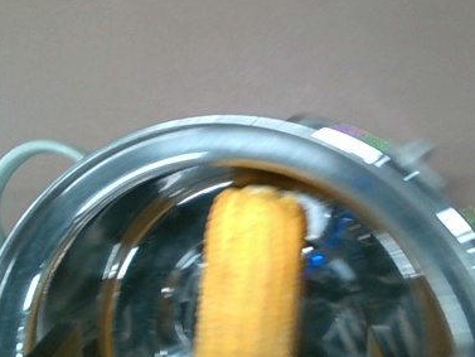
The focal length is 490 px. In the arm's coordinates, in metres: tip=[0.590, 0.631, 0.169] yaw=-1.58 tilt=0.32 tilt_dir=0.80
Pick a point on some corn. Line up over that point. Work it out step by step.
Corn: at (251, 286)
Where the gripper would land: (278, 293)
Offset right in the picture: about -0.013 m
Offset up in the picture: about 0.004 m
Picture right, in the arm's axes = (cos(yaw), sin(yaw)) = (cos(-1.58), sin(-1.58)) = (-0.009, -1.000)
Picture up, in the arm's axes = (-sin(yaw), cos(yaw)) = (1.000, -0.009)
Move = offset right * picture right + offset up * picture up = -0.013 * (-0.009, -1.000) + 0.004 * (1.000, -0.009) = (0.004, 0.013) m
Target = tip + move = (0.590, 0.631) + (0.004, 0.013) = (0.594, 0.644) m
Length of the move = sqrt(0.004^2 + 0.013^2) = 0.014 m
Already lined up (within 0.02 m)? 0.014 < 0.02, so yes
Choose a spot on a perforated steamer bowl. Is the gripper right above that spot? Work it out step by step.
Perforated steamer bowl: at (102, 255)
Where the gripper would land: (278, 293)
Offset right in the picture: about -0.088 m
Offset up in the picture: about 0.020 m
Picture right, in the arm's axes = (cos(yaw), sin(yaw)) = (cos(-1.58), sin(-1.58)) = (-0.009, -1.000)
Picture up, in the arm's axes = (-sin(yaw), cos(yaw)) = (1.000, -0.009)
Move = offset right * picture right + offset up * picture up = -0.088 * (-0.009, -1.000) + 0.020 * (1.000, -0.009) = (0.021, 0.088) m
Target = tip + move = (0.590, 0.631) + (0.021, 0.088) = (0.611, 0.719) m
Length of the move = sqrt(0.021^2 + 0.088^2) = 0.090 m
Lined up (within 0.02 m)? 0.090 >= 0.02, so no
